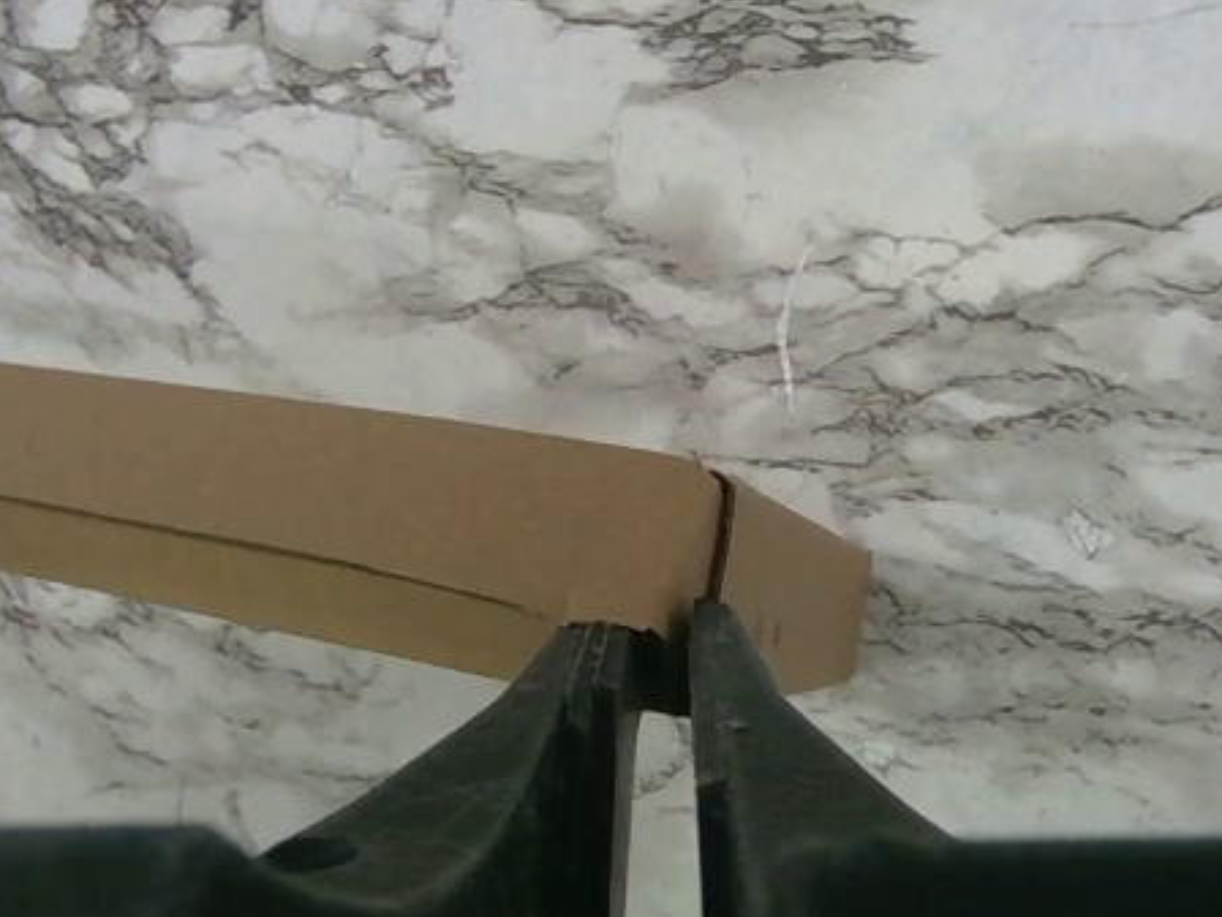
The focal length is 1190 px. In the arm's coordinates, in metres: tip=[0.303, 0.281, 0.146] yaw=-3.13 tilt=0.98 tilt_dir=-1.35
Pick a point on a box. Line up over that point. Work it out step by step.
Box: at (393, 534)
Where the gripper would land: (815, 607)
Offset right in the picture ≈ -0.036 m
Offset up in the picture ≈ 0.012 m
Picture right, in the arm's axes = (cos(yaw), sin(yaw)) = (cos(-3.13), sin(-3.13)) = (-1.000, -0.012)
Picture up, in the arm's axes = (-sin(yaw), cos(yaw)) = (0.012, -1.000)
Move = offset right · picture right + offset up · picture up = -0.036 · (-1.000, -0.012) + 0.012 · (0.012, -1.000) = (0.036, -0.012) m
New position = tip + move = (0.303, 0.281) + (0.036, -0.012) = (0.339, 0.269) m
Length of the move = √(0.036² + (-0.012)²) = 0.038 m
Lined up before the move (within 0.02 m)? 0.038 ≥ 0.02, so no
